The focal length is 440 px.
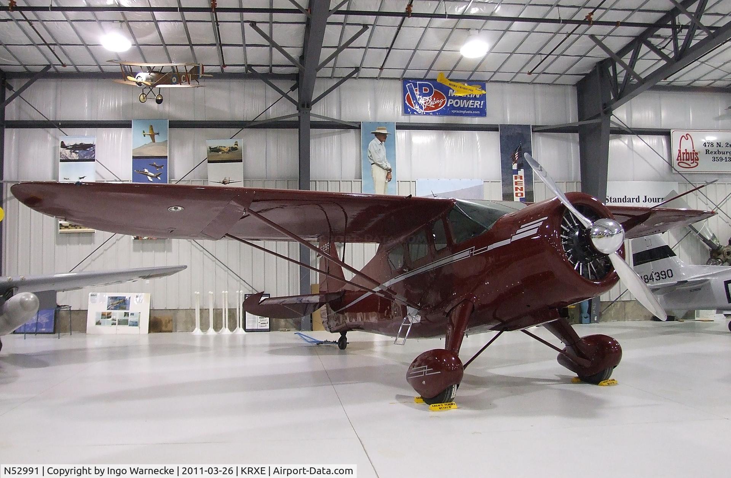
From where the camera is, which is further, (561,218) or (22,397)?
(22,397)

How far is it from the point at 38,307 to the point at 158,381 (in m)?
2.93

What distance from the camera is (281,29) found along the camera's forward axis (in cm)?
1213

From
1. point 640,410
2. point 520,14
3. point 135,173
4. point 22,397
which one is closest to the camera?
point 640,410

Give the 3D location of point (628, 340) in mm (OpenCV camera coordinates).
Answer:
(5598, 2165, 9453)

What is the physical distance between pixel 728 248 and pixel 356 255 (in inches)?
498

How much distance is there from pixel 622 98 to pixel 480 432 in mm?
14012

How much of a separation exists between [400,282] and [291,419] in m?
2.62

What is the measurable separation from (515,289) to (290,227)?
10.8 ft

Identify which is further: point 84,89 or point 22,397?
point 84,89

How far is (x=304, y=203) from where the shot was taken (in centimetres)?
511

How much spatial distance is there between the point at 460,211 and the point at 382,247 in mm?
2091

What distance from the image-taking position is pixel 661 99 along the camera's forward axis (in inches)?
639

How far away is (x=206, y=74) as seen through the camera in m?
12.7

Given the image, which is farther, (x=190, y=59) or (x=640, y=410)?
(x=190, y=59)

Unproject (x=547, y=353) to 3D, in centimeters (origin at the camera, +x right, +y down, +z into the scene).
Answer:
(311, 196, 761)

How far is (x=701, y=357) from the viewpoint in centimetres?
686

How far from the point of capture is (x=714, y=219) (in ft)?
53.2

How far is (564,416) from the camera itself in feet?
11.9

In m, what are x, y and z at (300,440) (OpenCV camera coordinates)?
(-0.45, 1.41, 3.12)

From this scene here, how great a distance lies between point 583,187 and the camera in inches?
609

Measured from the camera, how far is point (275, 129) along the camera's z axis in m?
14.9

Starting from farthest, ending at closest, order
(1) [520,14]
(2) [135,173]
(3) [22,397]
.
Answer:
(2) [135,173]
(1) [520,14]
(3) [22,397]
